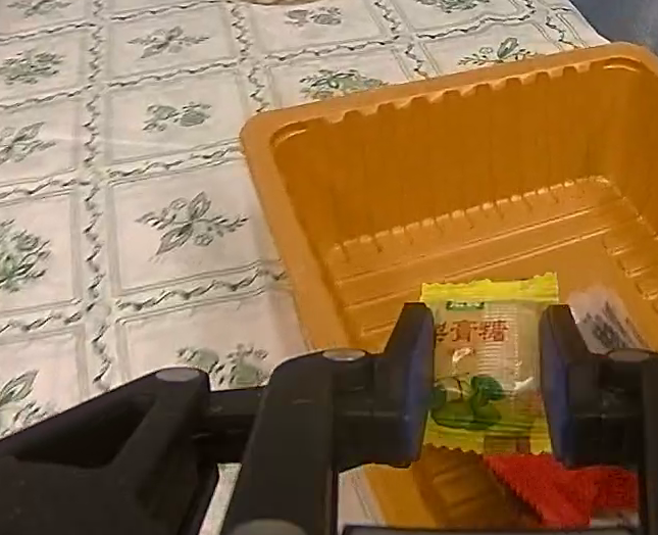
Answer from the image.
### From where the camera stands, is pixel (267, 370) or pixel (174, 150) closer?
pixel (267, 370)

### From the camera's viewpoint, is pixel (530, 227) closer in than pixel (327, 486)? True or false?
false

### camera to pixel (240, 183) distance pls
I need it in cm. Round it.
about 39 cm

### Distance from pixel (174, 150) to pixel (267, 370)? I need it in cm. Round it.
about 15 cm

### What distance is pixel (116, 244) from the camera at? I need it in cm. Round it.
about 37 cm

